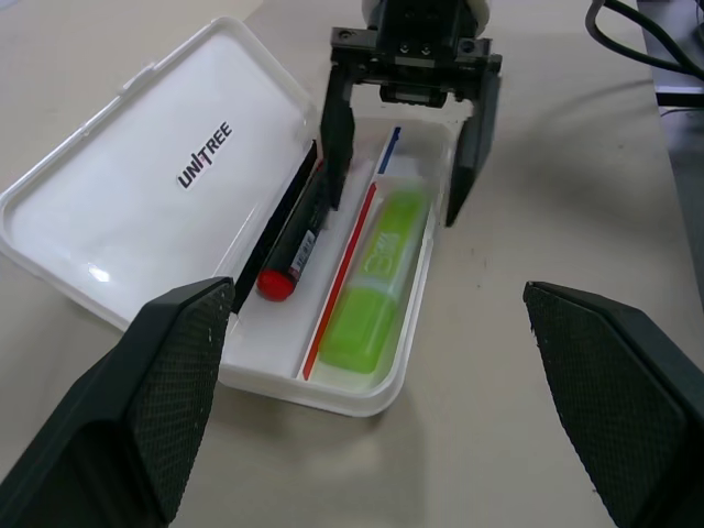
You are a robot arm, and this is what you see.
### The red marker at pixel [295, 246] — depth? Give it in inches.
8.6 inches

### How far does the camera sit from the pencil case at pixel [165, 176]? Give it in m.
0.207 meters

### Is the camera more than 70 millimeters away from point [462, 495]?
yes

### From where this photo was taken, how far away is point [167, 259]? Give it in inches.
7.7 inches

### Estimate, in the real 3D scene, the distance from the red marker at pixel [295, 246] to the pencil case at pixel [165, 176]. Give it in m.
0.071 meters

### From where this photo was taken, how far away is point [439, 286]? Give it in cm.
21.5 centimeters

